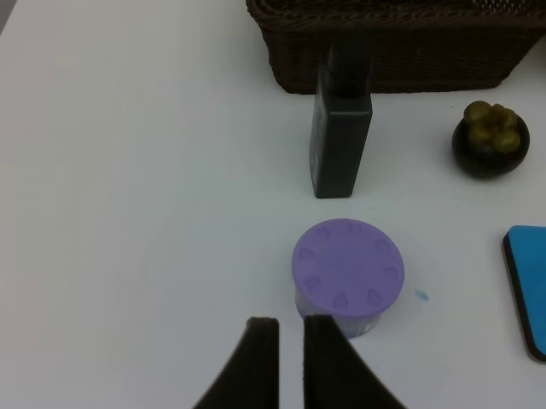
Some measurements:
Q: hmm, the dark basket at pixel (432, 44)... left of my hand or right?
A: Right
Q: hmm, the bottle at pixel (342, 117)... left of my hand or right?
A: Right
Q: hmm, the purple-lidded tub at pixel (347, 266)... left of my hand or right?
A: Right
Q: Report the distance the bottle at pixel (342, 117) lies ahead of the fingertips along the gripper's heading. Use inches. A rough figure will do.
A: 10 inches
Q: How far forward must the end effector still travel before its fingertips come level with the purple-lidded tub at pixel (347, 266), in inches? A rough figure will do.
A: 8 inches
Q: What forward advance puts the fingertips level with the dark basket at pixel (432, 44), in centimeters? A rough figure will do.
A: 38 centimeters
